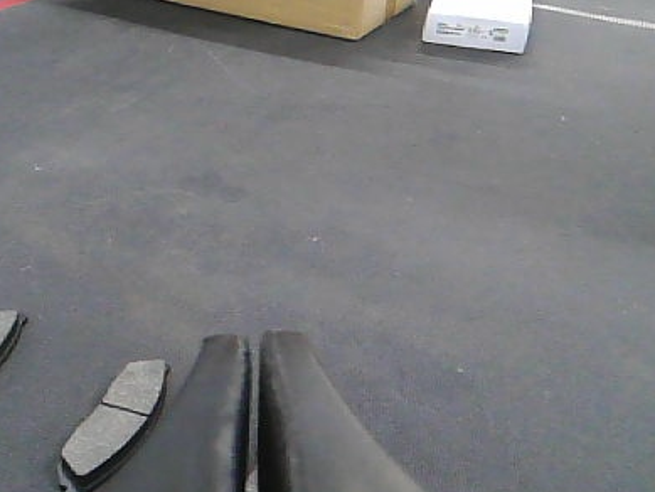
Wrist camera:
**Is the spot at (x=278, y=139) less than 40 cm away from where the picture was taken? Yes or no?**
No

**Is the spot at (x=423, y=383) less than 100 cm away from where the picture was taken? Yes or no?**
Yes

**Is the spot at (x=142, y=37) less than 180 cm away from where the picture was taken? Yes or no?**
Yes

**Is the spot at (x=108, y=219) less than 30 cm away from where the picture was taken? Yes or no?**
No

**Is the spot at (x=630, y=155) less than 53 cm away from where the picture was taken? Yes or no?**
No

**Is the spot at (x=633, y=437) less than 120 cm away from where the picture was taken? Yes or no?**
Yes

